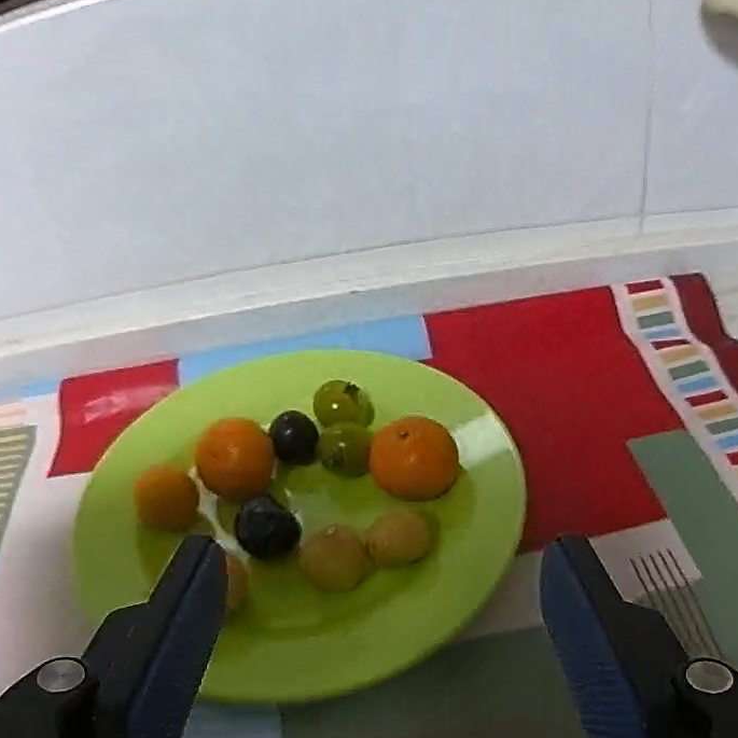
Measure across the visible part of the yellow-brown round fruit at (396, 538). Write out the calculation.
Actual size ~ 2.9 cm
Endpoints: (366, 547), (431, 529)
Size in pixels = sqrt((431 - 366)**2 + (547 - 529)**2) = 67 px
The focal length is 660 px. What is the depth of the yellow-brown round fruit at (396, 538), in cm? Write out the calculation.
Distance from the camera = focal length * actual size / size in pixels = 660 * 2.9 / 67 = 28.6 cm
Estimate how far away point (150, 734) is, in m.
0.074
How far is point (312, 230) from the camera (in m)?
0.393
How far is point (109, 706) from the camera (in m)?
0.071
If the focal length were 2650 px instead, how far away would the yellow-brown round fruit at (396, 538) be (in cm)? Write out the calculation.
Distance from the camera = focal length * actual size / size in pixels = 2650 * 2.9 / 67 = 114.7 cm
